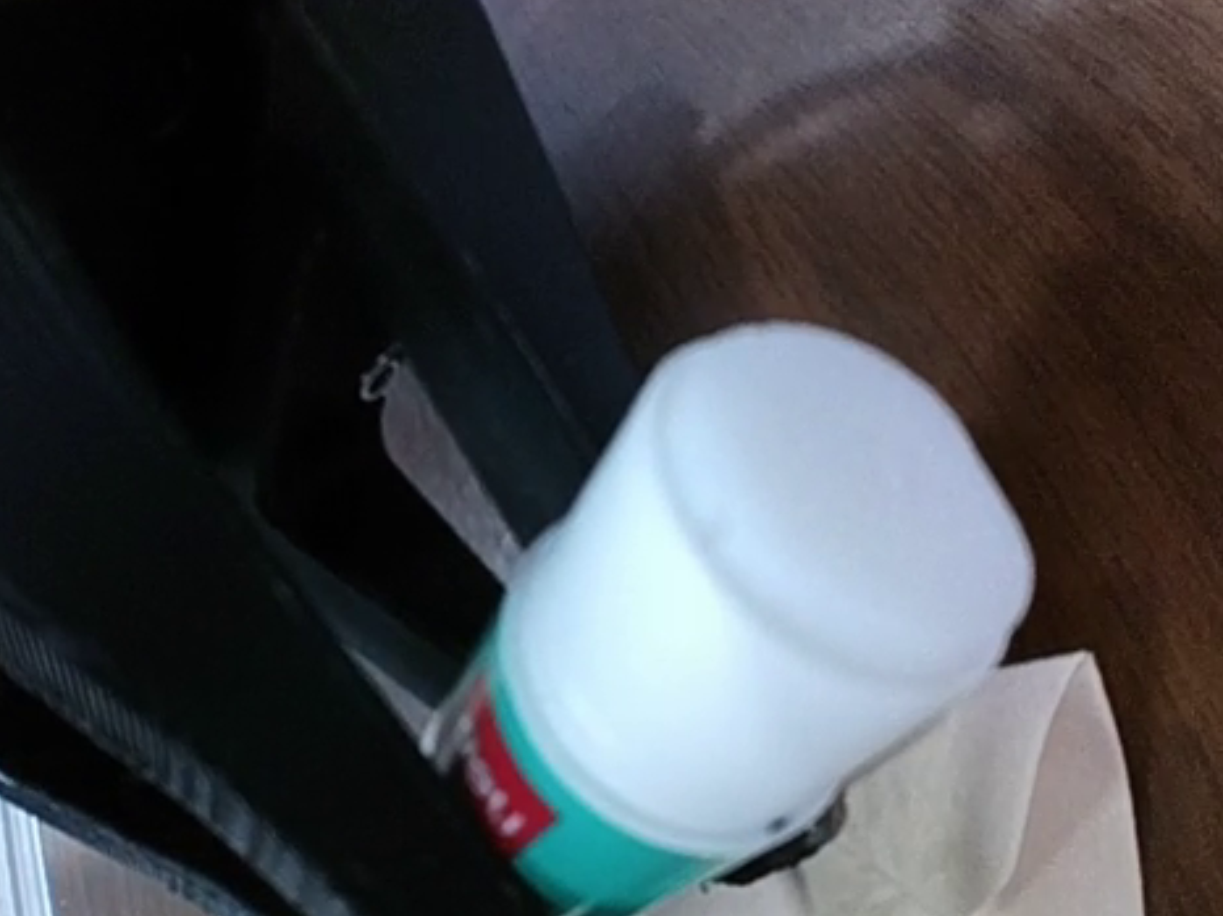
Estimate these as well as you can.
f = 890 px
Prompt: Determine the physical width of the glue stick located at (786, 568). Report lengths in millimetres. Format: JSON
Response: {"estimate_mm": 16}

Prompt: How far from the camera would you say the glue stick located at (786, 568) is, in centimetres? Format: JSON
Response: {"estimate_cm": 2.8}

